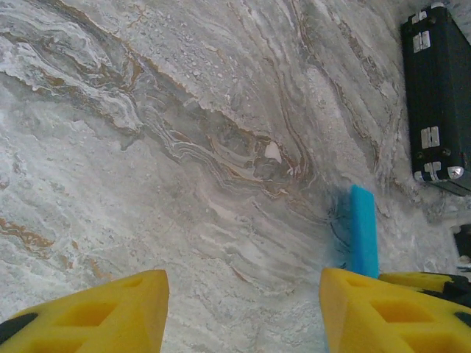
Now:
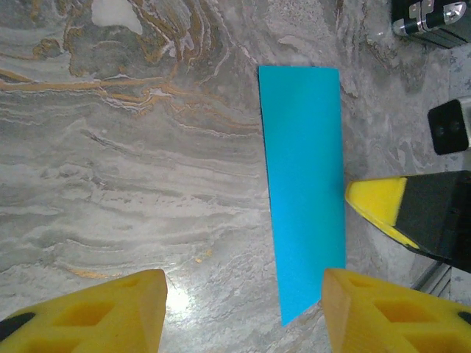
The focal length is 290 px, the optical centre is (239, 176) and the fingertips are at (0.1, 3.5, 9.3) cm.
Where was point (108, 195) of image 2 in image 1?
[255, 236]
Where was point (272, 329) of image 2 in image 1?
out of view
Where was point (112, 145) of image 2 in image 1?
[261, 212]
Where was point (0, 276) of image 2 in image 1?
[212, 261]
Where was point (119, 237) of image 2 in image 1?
[255, 261]
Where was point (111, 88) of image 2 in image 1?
[266, 185]
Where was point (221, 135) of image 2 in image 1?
[307, 220]
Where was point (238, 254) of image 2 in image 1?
[308, 301]
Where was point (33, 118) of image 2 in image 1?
[238, 191]
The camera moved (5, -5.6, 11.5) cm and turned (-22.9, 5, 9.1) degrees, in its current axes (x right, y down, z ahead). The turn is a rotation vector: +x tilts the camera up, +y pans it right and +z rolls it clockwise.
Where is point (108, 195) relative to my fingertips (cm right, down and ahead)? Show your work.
Same point in image 1: (255, 236)
Lens distortion: small
Without the rotation = (255, 236) rotated by (22.9, -5, -9.1) degrees = (229, 118)
Shift in x = 229 - 108 = 121 px
Pixels from centre = 229 - 239 = -10 px
Depth = (focal length · move right - pixels from centre · move ahead) / shift = (290 · 5 - (-10) · 11.5) / 121 = (1450 - (-115)) / 121 = 1565 / 121 = 12.9 cm
Right of the camera = (x - centre x) · depth / focal length = (108 - 239) · 12.9 / 290 = -5.8 cm
Down from the camera = (y - centre y) · depth / focal length = (195 - 176) · 12.9 / 290 = 0.8 cm
From the fingertips = (right, down, depth) - fingertips = (-5.8, 0.8, 12.9) - (0.1, 3.5, 9.3) = (-5.9, -2.7, 3.6) cm
Is that point where the fingertips would close? no
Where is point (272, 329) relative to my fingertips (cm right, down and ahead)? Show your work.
Same point in image 1: out of view, so can't triangulate
Estimated depth ≈ 21.1 cm
Right of the camera = (x - centre x) · depth / focal length = (272 - 239) · 21.1 / 290 = 2.4 cm
Down from the camera = (y - centre y) · depth / focal length = (329 - 176) · 21.1 / 290 = 11.1 cm
From the fingertips = (right, down, depth) - fingertips = (2.4, 11.1, 21.1) - (0.1, 3.5, 9.3) = (2.3, 7.6, 11.8) cm
Is that point where the fingertips would close? no
